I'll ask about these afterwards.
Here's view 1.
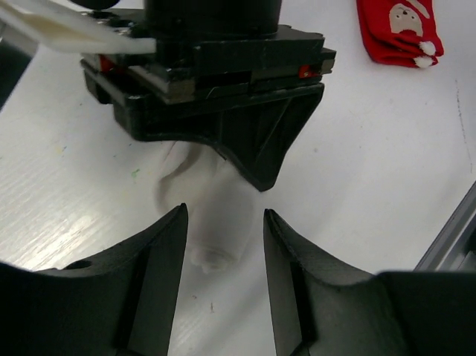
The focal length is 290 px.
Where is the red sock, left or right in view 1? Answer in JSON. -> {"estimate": "right"}
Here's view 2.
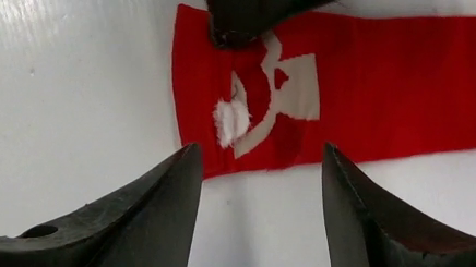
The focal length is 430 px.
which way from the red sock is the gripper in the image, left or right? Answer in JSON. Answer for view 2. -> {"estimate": "left"}
